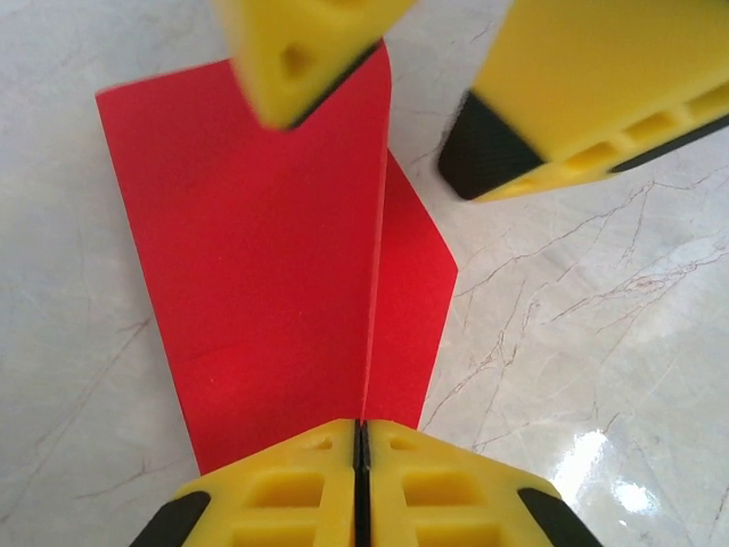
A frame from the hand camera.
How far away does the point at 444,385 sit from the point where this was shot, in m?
0.133m
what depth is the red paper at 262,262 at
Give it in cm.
14.0cm
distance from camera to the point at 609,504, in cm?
12.6cm
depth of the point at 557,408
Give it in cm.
13.5cm
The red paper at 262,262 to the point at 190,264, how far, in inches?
0.8in
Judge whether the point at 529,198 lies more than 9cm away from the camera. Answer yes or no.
Yes
